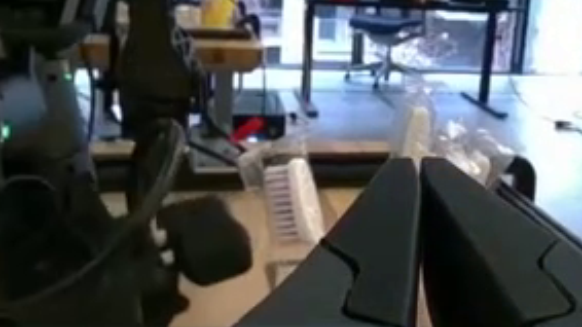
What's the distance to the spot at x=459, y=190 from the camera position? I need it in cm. 9.1
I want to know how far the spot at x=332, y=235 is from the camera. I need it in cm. 7.8
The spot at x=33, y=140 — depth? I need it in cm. 30.5
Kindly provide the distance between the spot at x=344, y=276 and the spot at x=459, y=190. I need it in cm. 2.9
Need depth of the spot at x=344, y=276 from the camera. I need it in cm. 6.9
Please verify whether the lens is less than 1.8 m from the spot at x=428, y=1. no
